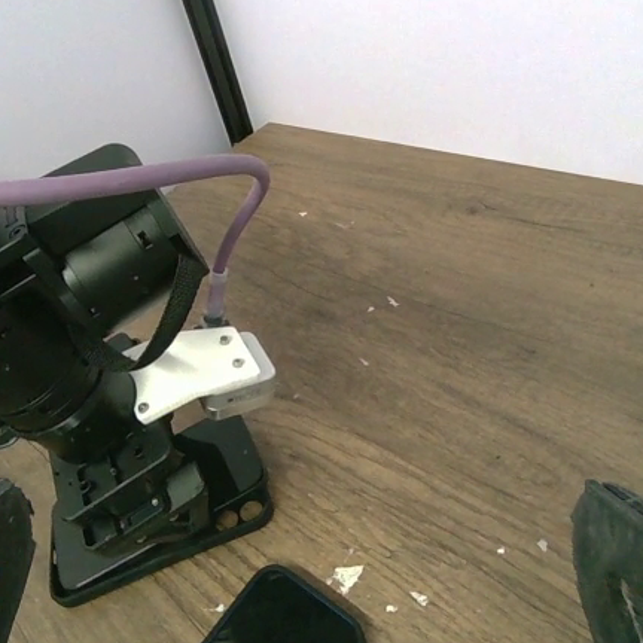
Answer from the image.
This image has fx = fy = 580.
### Before approaching the black phone, how far must I move horizontally and vertically to be lined up, in millimetres?
left by 10 millimetres; down by 222 millimetres

### Tool tip moves 190 millimetres along its heading. Still short of the black phone afterwards?
no

